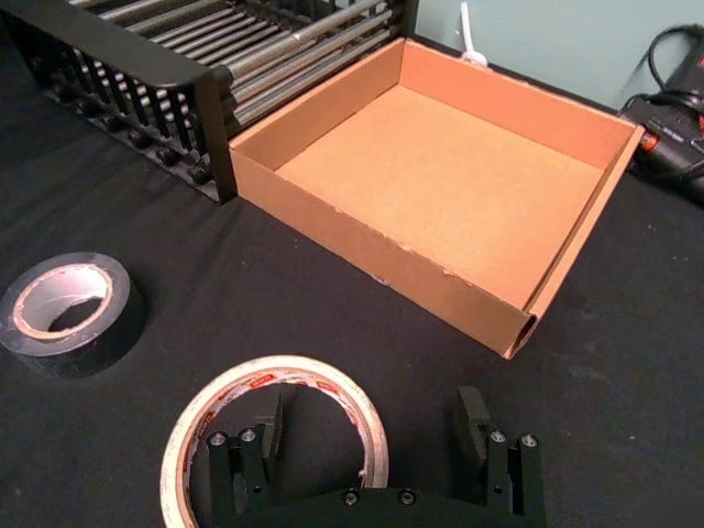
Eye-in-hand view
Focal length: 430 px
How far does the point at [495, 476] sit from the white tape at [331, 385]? around 8.3 centimeters
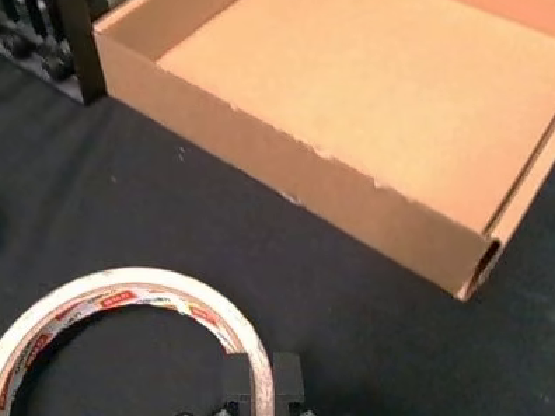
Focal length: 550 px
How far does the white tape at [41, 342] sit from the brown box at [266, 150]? around 11.2 centimeters
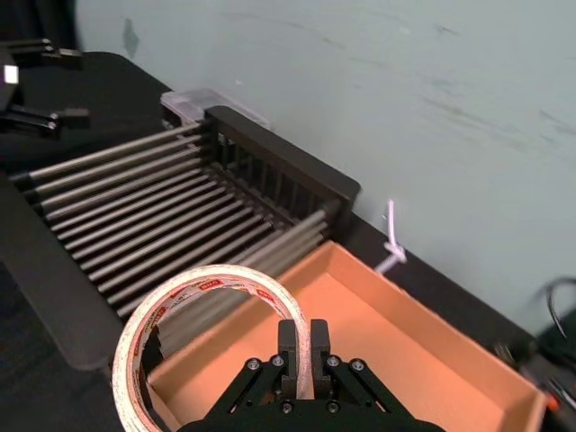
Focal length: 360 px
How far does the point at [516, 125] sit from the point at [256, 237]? around 25.6 centimeters
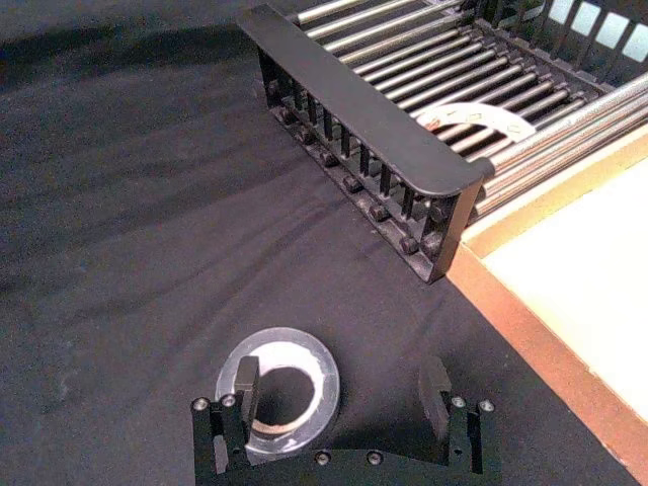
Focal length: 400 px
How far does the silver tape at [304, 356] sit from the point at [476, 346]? around 9.5 centimeters
